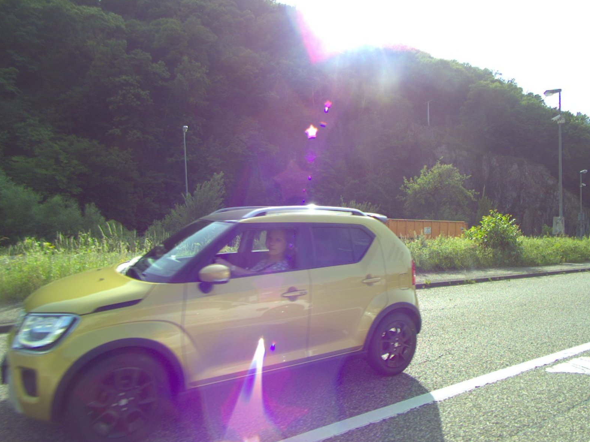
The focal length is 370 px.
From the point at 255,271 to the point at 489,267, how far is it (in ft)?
30.4

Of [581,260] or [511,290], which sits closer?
[511,290]

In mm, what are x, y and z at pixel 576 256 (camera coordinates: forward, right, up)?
(13963, 10672, -1290)

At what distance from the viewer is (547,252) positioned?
44.7 feet

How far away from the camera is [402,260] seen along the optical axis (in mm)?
3683

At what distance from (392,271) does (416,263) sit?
0.36 metres

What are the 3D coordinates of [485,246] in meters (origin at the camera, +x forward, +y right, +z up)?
(12.63, 6.54, -0.83)

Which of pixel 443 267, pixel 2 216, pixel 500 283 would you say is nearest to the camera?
pixel 443 267

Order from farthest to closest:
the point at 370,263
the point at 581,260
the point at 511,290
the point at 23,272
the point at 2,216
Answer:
the point at 2,216 > the point at 581,260 > the point at 511,290 > the point at 23,272 > the point at 370,263

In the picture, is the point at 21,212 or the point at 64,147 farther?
the point at 64,147

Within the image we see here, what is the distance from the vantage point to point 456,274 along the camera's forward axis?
4.04 m

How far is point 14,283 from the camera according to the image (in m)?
6.07

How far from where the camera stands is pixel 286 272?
3046 millimetres

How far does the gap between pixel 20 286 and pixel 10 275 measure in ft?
1.59

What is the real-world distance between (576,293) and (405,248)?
542 cm

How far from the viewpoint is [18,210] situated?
1136 inches

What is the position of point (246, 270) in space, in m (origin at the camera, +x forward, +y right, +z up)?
(3.04, -0.40, -0.39)

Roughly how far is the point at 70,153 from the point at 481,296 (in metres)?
70.5

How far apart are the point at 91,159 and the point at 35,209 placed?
130 ft

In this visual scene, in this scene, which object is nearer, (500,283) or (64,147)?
(500,283)

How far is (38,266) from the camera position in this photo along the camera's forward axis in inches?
253

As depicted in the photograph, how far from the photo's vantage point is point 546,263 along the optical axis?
11.5 m

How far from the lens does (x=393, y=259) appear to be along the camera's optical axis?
143 inches
